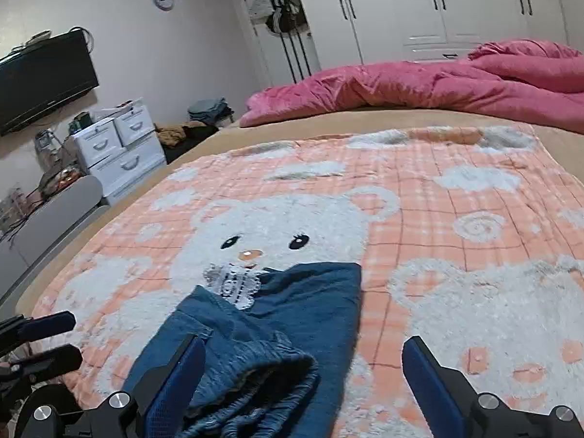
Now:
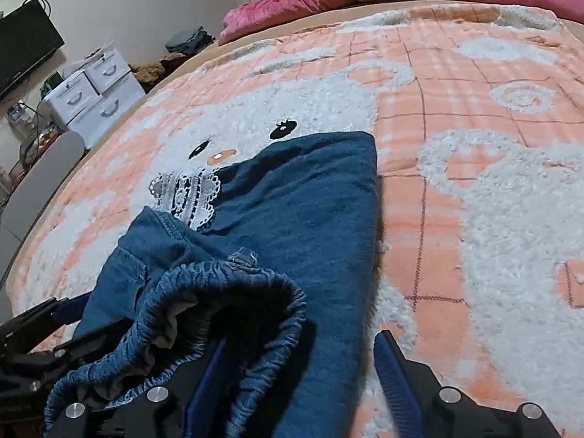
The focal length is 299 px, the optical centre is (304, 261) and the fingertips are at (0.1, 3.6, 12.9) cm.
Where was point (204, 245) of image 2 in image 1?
[248, 322]
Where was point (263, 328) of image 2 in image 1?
[290, 379]
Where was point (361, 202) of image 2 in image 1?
[349, 310]
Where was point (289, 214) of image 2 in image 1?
[305, 312]
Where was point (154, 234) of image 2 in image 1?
[212, 309]
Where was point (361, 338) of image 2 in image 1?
[342, 383]
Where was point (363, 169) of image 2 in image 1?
[352, 290]
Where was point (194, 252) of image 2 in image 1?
[241, 327]
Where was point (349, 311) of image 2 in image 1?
[337, 368]
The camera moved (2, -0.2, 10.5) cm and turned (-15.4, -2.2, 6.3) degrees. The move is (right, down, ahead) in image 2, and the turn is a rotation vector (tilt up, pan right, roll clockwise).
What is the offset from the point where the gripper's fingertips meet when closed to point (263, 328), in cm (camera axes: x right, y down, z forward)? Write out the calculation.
Same point in image 1: (290, 379)
Lens distortion: small
Without the rotation = (290, 379) rotated by (15.4, 2.2, -6.3) degrees = (310, 293)
Parallax in x = 310 - 263 = 47 px
Pixels from centre = 310 - 304 = 6 px
Depth = (focal length × move right - pixels from centre × move ahead) / parallax = (299 × 2 - 6 × 10.5) / 47 = (598 - 63) / 47 = 535 / 47 = 11.4 cm
Right of the camera = (x - centre x) × depth / focal length = (263 - 304) × 11.4 / 299 = -1.6 cm
Down from the camera = (y - centre y) × depth / focal length = (328 - 261) × 11.4 / 299 = 2.6 cm
From the fingertips = (right, down, depth) - fingertips = (-1.6, 2.6, 11.4) - (0.1, 3.6, 12.9) = (-1.7, -1.0, -1.5) cm
Between the fingers? maybe
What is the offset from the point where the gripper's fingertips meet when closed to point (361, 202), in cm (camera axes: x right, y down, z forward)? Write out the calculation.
Same point in image 1: (349, 310)
Lens distortion: too large to triangulate
Estimated depth ≈ 13.8 cm
Right of the camera = (x - centre x) × depth / focal length = (361 - 304) × 13.8 / 299 = 2.6 cm
Down from the camera = (y - centre y) × depth / focal length = (202 - 261) × 13.8 / 299 = -2.7 cm
From the fingertips = (right, down, depth) - fingertips = (2.6, -2.7, 13.8) - (0.1, 3.6, 12.9) = (2.5, -6.3, 0.9) cm
Between the fingers? no
